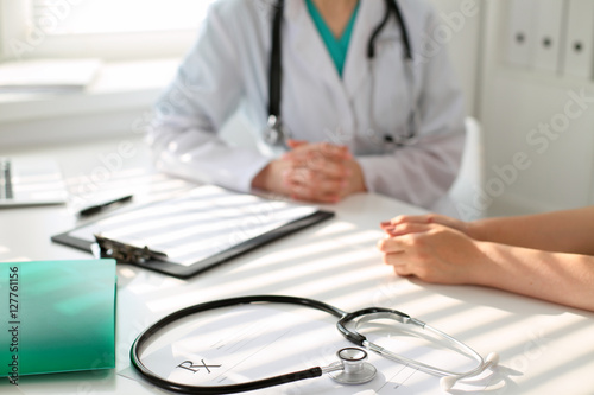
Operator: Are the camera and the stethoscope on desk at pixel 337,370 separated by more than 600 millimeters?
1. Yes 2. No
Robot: 1
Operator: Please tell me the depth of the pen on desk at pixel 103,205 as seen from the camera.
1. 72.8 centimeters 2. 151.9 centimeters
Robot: 2
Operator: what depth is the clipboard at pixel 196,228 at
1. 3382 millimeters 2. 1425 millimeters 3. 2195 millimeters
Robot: 2
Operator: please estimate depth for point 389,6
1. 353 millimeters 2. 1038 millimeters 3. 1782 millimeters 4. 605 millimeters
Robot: 3
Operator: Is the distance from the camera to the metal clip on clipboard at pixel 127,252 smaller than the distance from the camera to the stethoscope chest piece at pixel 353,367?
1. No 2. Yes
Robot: 1
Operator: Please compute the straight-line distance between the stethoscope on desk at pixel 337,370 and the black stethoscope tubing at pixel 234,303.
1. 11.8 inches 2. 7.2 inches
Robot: 2
